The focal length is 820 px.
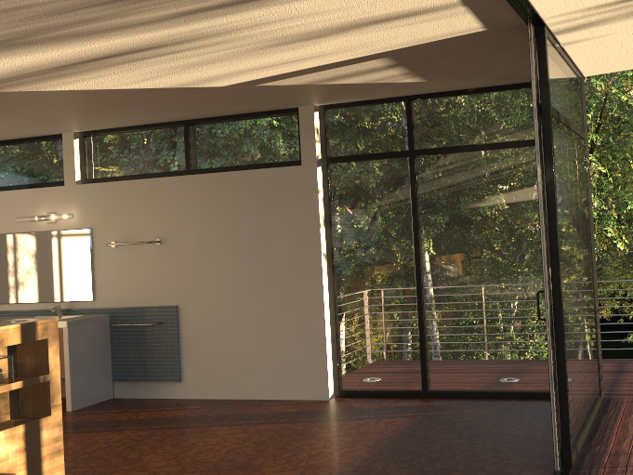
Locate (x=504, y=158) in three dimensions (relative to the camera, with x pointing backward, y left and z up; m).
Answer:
(-6.37, -1.48, 0.62)

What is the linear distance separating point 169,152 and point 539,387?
12.7 ft

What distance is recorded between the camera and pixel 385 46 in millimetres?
4419

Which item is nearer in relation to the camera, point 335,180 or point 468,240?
point 468,240

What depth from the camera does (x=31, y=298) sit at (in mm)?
8214

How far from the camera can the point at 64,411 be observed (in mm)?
7415

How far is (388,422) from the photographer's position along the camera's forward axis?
5.96 m

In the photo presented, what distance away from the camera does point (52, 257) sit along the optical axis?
8.10m

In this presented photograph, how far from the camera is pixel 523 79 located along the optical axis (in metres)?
5.94

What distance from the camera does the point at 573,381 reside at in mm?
4738

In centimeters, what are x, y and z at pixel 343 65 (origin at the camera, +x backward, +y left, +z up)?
(-467, -15, 98)

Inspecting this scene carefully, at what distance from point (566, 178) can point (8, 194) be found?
221 inches

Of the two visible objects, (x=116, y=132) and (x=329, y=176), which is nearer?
(x=329, y=176)

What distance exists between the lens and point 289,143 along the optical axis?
715 cm

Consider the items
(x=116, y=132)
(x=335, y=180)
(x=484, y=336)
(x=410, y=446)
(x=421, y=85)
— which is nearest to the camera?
(x=410, y=446)

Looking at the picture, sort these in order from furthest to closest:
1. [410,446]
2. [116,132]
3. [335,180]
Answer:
1. [116,132]
2. [335,180]
3. [410,446]

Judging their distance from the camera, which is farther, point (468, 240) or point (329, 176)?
point (329, 176)

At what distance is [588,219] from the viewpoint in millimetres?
5918

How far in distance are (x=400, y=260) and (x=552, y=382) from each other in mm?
2509

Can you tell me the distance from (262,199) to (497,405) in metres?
2.63

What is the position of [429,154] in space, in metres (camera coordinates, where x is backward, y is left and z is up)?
(-6.63, -0.92, 0.67)

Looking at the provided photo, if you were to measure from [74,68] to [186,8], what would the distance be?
79 centimetres

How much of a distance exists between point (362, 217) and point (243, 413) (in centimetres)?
184
